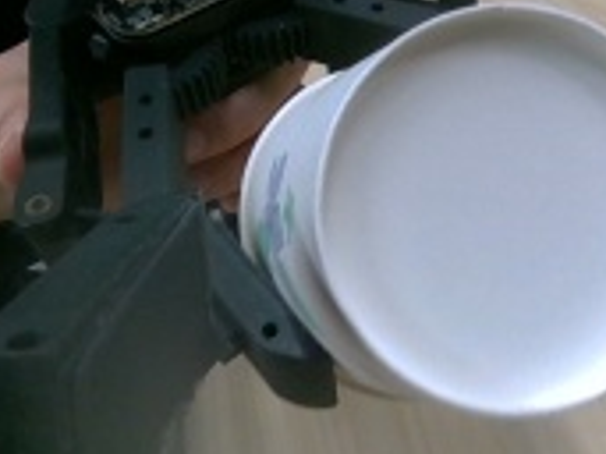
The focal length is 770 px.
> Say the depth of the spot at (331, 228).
That's 9.3 centimeters.
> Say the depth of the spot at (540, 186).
That's 9.7 centimeters.
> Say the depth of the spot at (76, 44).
That's 19.0 centimeters.
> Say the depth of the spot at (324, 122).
That's 9.7 centimeters.
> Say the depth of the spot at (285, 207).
That's 11.7 centimeters.
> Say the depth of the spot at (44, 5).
That's 19.7 centimeters.
